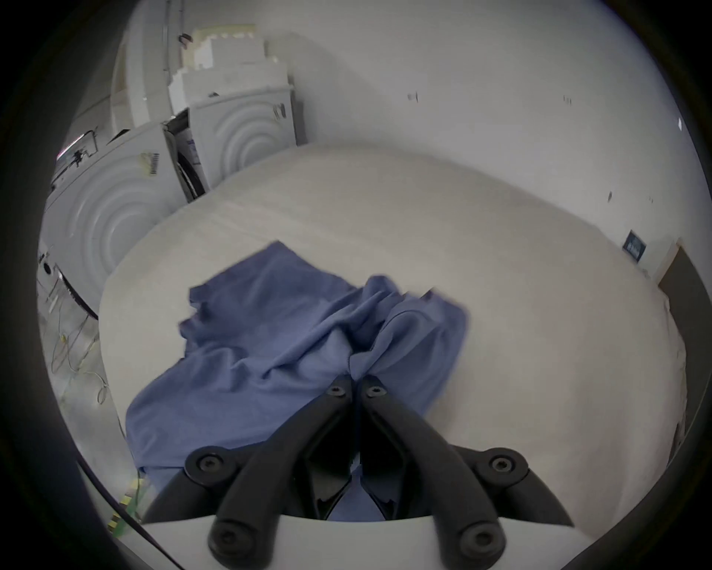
What is the Euclidean distance between the point at column 467, row 314 and the point at column 239, row 200, in cm?
54.5
Please verify whether the lens is less than 20 cm from the point at column 239, row 200.
No.
Checking: how far is the point at column 188, row 306 from my camera right now, in cm?
24.4
The point at column 441, row 432 is how far from the camera, in cm?
15.3
Next: the point at column 263, row 118 or the point at column 307, row 275, which is closer to the camera?
point at column 307, row 275
i need the depth for the point at column 520, row 166
Give it in cm.
60.2
